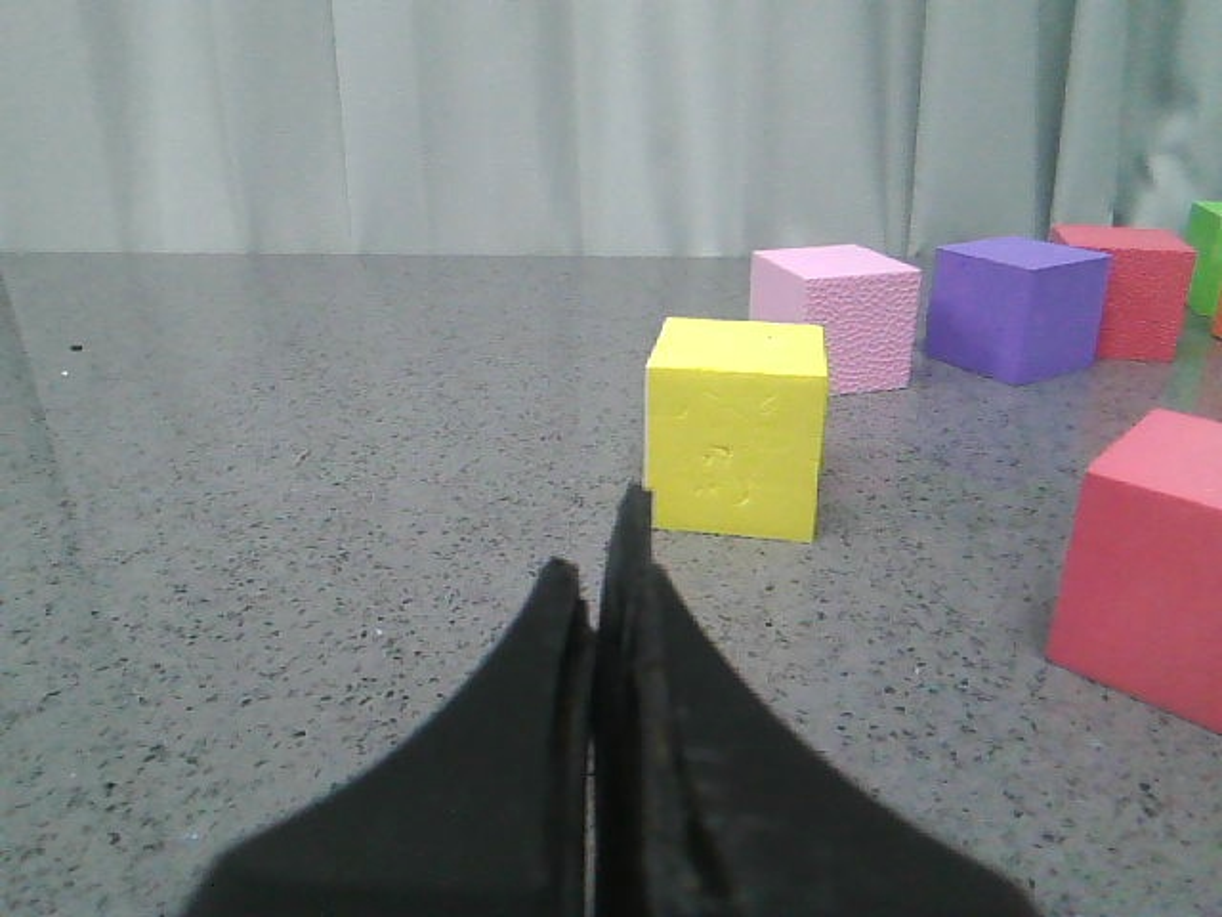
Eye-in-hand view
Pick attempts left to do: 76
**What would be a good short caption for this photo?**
Gripper facing colourful cubes on a speckled surface

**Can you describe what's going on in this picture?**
Several colourful cubes, including yellow, pink, purple, red and green ones, sit on a speckled grey surface, mostly toward the right. Dark gripper fingers reach in from the bottom of the view. A pale curtain hangs in the background.

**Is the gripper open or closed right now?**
It looks closed.

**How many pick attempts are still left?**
76 pick attempts

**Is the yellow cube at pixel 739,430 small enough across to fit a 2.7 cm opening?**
No.

